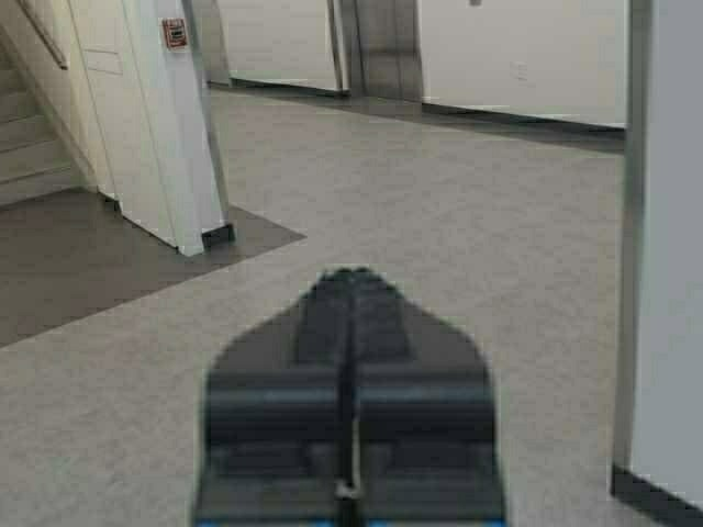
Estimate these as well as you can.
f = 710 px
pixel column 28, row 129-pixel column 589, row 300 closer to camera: pixel column 589, row 300
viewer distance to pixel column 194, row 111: 3.16 m
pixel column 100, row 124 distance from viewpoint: 3.74 m
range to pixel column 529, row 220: 3.28 m
